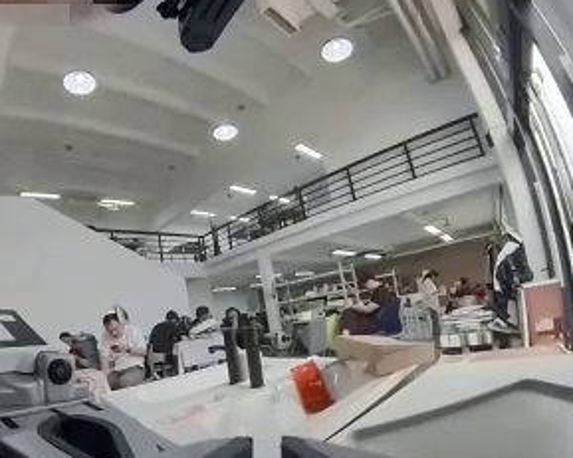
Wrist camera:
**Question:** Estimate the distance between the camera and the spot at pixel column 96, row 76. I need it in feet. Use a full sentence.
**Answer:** Looking through the camera, the spot at pixel column 96, row 76 is about 14.0 ft away.

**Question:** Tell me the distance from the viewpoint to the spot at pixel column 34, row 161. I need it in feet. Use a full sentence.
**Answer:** Judging by eye, the spot at pixel column 34, row 161 is 17.0 ft from the camera.

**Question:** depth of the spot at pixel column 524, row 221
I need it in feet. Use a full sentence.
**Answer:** The spot at pixel column 524, row 221 has a depth from the camera of 10.2 ft.

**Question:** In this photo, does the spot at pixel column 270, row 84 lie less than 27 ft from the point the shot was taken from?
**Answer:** Yes

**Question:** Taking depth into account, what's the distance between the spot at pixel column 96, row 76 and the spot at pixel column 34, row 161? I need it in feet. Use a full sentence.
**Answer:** A string stretched from the spot at pixel column 96, row 76 to the spot at pixel column 34, row 161 would measure 8.5 ft.

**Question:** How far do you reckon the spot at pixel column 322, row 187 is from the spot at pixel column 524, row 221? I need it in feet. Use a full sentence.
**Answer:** The spot at pixel column 322, row 187 and the spot at pixel column 524, row 221 are 12.0 ft apart.

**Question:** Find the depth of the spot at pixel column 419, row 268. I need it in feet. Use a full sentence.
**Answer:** The distance between the lens and the spot at pixel column 419, row 268 is 21.7 ft.

